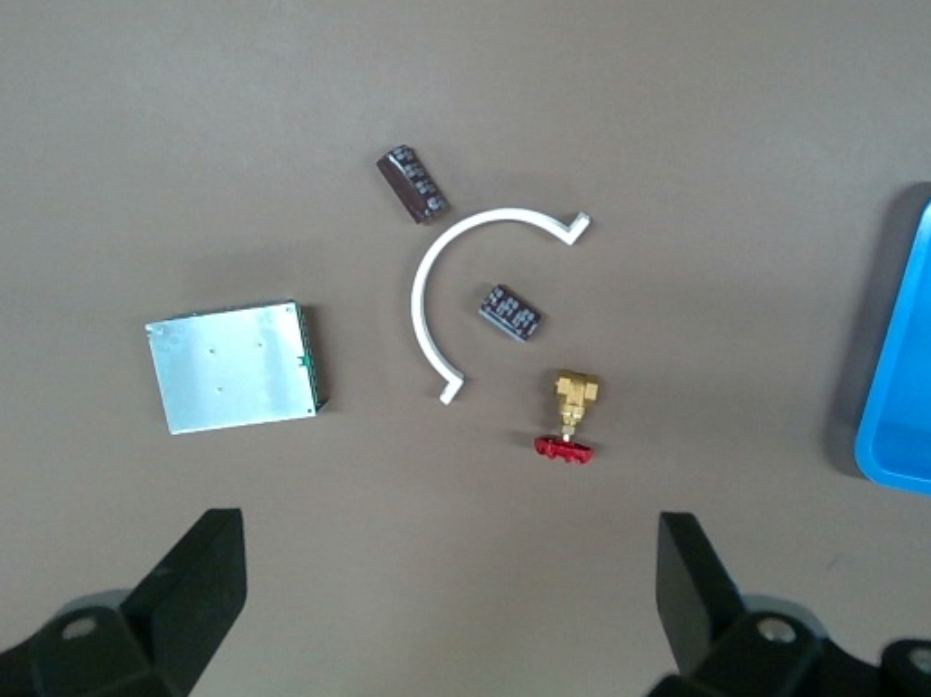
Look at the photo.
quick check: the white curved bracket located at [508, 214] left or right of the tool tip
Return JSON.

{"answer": "right"}

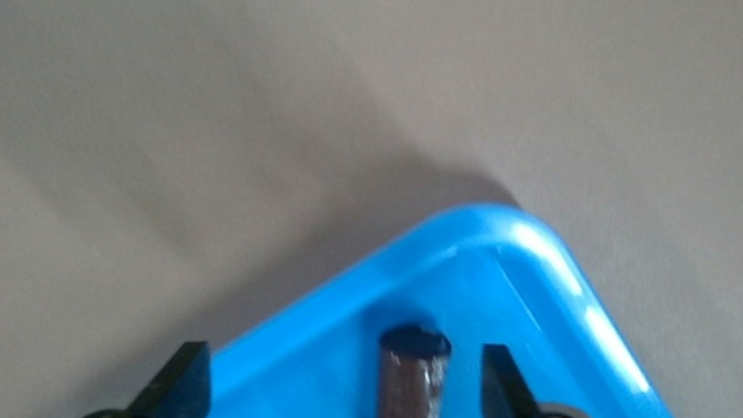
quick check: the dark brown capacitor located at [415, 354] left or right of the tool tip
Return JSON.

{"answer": "right"}

